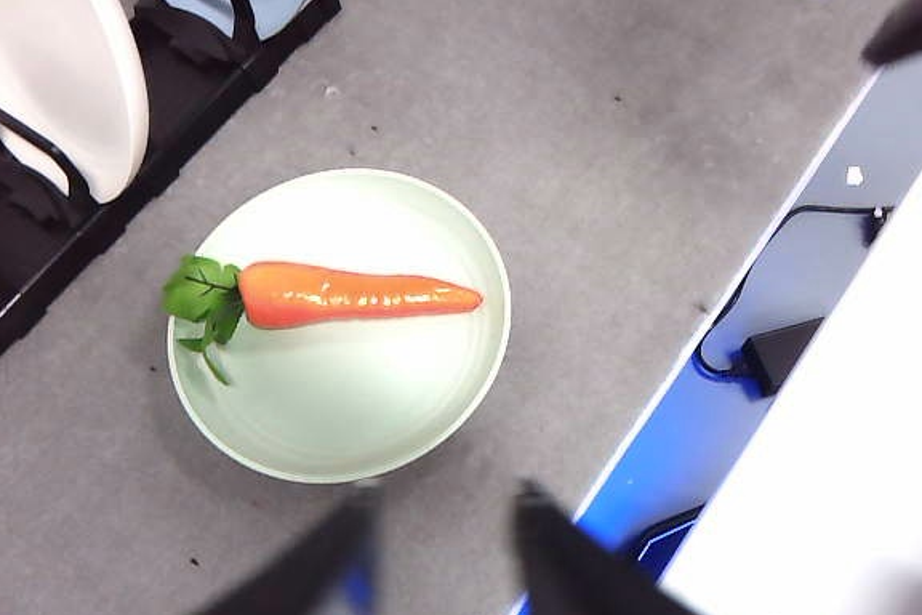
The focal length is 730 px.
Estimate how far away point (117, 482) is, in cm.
41.9
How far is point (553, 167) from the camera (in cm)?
47.6
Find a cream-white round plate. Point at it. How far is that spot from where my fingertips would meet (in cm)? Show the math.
Where the fingertips would meet: pixel (446, 503), depth: about 13.3 cm
Cream-white round plate: pixel (333, 402), depth: about 42.2 cm
Forward = object depth - fingertip depth = 42.2 - 13.3 = 28.9 cm
Right of the fingertips: about -6.6 cm
Down from the fingertips: about 0.0 cm
Straight-line distance = sqrt(forward^2 + right^2 + down^2) = sqrt(28.9^2 + (-6.6)^2 + 0.0^2) = 29.6 cm
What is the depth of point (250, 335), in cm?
44.5
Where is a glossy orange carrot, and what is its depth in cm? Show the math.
Position in the image: (284, 295)
Edge pixels: (240, 294), (481, 294)
Size in pixels = 481 - 240 = 241 px
Actual size: about 13.9 cm
Distance = focal length * actual size / size in pixels = 730 * 13.9 / 241 = 42.1 cm
